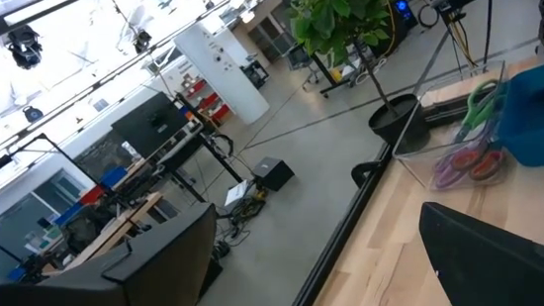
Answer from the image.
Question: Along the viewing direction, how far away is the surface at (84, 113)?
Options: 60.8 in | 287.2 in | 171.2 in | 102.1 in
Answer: 171.2 in

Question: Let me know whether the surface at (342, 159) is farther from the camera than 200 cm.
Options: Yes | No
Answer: Yes

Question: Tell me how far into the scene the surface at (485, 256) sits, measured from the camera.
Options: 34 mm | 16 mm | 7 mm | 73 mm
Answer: 73 mm

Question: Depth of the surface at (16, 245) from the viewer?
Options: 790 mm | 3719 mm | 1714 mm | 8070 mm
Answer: 3719 mm

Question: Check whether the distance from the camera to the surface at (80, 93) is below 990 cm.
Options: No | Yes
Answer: Yes

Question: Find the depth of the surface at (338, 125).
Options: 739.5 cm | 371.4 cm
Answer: 371.4 cm

